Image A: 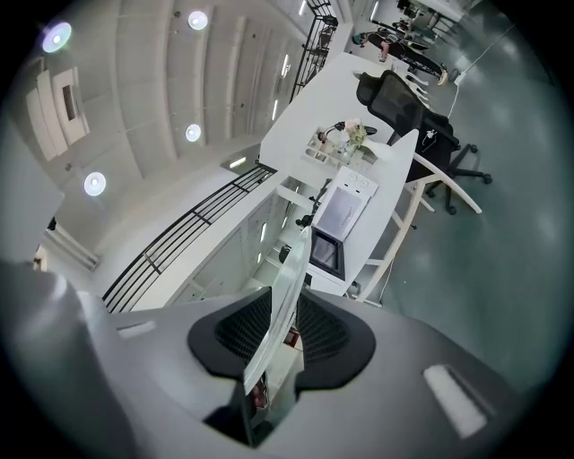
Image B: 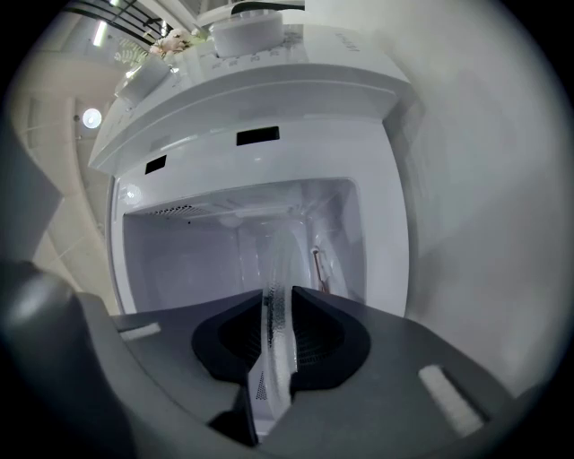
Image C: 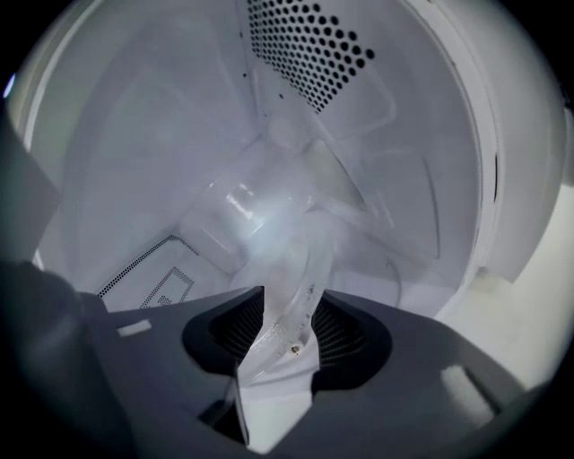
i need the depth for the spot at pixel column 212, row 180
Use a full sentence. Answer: In this image, the depth of the spot at pixel column 212, row 180 is roughly 10.4 inches.
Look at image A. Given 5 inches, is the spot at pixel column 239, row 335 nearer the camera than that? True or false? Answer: True
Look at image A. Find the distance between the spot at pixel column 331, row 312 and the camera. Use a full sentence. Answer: The spot at pixel column 331, row 312 appears at a camera distance of 2.6 inches.
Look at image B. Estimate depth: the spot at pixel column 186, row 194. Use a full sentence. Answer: The camera is separated from the spot at pixel column 186, row 194 by 2.7 inches.
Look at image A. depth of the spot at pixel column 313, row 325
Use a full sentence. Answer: Judging by eye, the spot at pixel column 313, row 325 is 3.1 inches from the camera.
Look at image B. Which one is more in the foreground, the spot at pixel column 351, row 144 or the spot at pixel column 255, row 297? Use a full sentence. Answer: Of the spot at pixel column 255, row 297 and the spot at pixel column 351, row 144, the one nearer the lens is the spot at pixel column 351, row 144.
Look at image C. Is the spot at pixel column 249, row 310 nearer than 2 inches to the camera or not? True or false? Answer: False
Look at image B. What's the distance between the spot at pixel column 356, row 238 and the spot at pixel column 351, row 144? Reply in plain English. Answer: Straight-line distance, the spot at pixel column 356, row 238 to the spot at pixel column 351, row 144: 2.1 inches.
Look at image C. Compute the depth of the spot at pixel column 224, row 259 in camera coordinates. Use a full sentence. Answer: Judging by eye, the spot at pixel column 224, row 259 is 12.5 inches from the camera.
